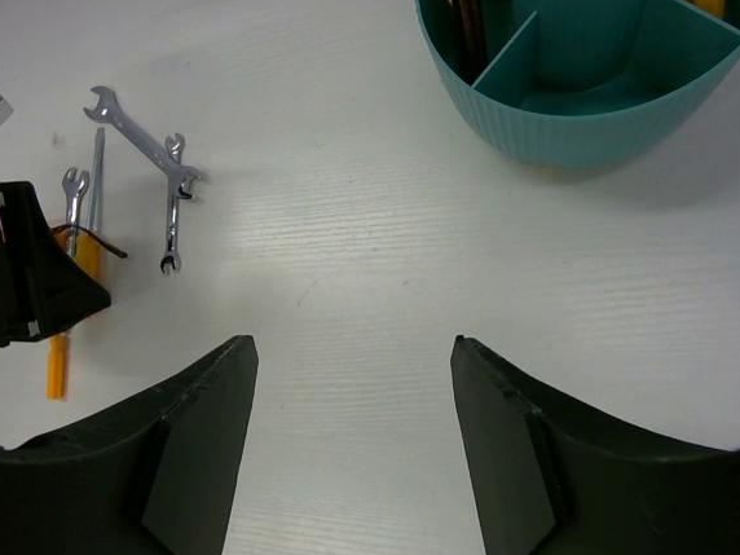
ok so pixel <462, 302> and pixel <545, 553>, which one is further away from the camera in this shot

pixel <462, 302>

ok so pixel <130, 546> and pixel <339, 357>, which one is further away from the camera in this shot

pixel <339, 357>

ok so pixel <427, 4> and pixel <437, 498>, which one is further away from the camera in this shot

pixel <437, 498>

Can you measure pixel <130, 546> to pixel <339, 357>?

25.7 cm

